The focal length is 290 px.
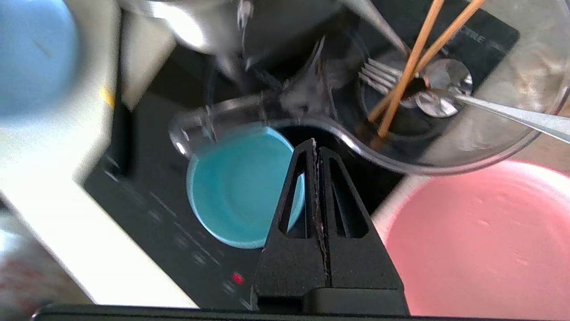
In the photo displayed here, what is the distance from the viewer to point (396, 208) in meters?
0.29

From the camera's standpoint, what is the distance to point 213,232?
0.28 metres

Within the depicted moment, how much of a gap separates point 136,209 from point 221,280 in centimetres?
13.8

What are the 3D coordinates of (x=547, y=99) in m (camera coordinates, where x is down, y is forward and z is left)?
(-0.064, 0.277, -0.256)

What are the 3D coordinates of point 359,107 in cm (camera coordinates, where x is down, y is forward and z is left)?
(-6.2, 30.8, -8.0)

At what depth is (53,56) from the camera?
1.237 feet

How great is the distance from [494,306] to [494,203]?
0.10 m

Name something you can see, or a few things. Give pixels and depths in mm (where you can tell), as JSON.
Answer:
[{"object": "blue bowl", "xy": [235, 187], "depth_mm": 325}, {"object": "glass cup", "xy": [490, 133]}, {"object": "black cooktop", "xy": [147, 210], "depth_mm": 355}]

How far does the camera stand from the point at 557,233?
0.28m

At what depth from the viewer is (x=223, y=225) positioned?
11.86 inches

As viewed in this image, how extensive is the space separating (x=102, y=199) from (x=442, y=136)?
0.41 m

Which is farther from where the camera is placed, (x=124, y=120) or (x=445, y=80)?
(x=124, y=120)

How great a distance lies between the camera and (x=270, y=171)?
318 mm

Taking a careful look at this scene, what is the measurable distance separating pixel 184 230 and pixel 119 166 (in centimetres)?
11.7

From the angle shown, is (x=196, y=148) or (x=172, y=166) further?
(x=172, y=166)

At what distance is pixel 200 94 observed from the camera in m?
0.36

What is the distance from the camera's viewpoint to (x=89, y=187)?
37.2cm
